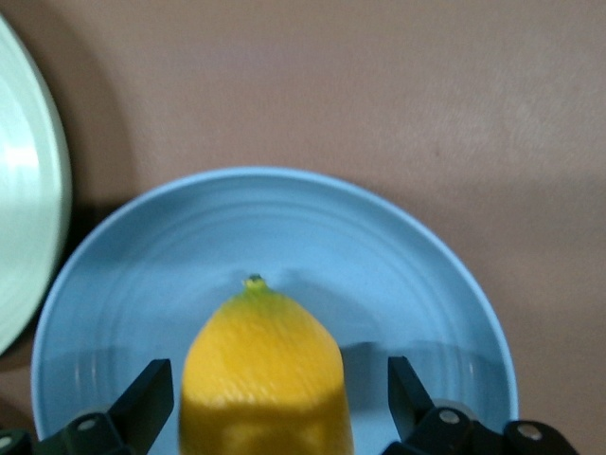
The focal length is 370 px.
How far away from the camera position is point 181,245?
0.508ft

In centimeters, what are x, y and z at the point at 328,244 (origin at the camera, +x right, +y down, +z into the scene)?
(0.9, 0.6, 15.0)

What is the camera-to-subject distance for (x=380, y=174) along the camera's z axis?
0.514 ft

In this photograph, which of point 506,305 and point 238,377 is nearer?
point 238,377

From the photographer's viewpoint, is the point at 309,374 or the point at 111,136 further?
the point at 111,136

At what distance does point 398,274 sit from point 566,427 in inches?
4.29

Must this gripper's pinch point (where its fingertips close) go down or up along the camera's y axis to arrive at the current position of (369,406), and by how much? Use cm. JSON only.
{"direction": "down", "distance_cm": 1.9}

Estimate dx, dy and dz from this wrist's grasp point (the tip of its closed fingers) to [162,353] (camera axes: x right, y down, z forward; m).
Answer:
(-0.055, -0.003, 0.003)

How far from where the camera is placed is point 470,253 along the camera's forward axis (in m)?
0.16

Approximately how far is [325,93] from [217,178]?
5.9 centimetres

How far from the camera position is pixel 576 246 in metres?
0.15

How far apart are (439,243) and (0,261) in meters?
0.19

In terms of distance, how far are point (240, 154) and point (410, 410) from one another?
0.12 m

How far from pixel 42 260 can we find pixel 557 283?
8.56 inches

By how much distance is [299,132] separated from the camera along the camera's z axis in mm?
157

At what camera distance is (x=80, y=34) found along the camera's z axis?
0.523ft

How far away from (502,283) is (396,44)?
0.11 metres

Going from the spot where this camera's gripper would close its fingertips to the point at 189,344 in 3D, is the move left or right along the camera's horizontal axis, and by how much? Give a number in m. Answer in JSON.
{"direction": "left", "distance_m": 0.042}

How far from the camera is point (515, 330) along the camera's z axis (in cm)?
16.1

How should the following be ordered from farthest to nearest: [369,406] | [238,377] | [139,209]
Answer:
[369,406]
[139,209]
[238,377]

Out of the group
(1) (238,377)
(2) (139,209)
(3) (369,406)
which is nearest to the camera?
(1) (238,377)

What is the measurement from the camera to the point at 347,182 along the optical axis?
0.16 metres

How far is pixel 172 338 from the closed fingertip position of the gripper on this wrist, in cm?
5.0

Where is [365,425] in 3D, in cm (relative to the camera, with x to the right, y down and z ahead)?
(2.7, 8.8, 16.3)

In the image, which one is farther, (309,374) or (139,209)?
(139,209)

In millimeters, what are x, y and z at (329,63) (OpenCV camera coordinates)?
(10, -69, 152)

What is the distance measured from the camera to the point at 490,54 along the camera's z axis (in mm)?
146
